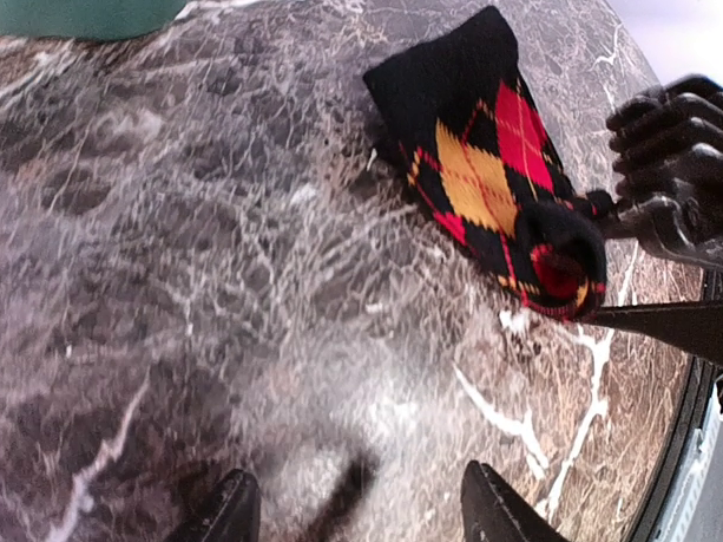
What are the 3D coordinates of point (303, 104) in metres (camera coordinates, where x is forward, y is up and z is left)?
(0.126, 0.055, 0.019)

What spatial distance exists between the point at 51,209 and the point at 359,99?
0.351 feet

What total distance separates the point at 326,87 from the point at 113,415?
0.399 ft

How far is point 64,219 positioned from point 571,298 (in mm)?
165

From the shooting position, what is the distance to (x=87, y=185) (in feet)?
0.297

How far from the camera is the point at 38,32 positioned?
0.083 metres

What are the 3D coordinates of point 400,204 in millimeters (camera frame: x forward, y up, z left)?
(136, 22, -13)

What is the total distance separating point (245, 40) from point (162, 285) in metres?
0.088

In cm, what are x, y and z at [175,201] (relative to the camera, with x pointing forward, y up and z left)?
(10.2, 1.9, 5.1)

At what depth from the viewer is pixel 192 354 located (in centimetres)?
9.7

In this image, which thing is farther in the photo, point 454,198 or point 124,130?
point 454,198

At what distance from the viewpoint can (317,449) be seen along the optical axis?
0.107 m

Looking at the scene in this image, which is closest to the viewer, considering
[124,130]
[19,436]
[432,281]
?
[19,436]

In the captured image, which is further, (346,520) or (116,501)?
(346,520)

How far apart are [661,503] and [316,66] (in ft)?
1.101

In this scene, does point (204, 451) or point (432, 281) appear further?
point (432, 281)

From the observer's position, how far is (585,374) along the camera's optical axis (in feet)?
0.555

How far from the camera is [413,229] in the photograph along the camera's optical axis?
0.447 ft

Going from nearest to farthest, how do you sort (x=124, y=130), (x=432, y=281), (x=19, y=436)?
1. (x=19, y=436)
2. (x=124, y=130)
3. (x=432, y=281)

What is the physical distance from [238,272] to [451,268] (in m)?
0.073

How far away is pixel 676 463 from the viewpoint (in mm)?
216

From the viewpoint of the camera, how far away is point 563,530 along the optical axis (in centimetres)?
14.7

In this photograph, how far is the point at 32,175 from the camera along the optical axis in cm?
8.3
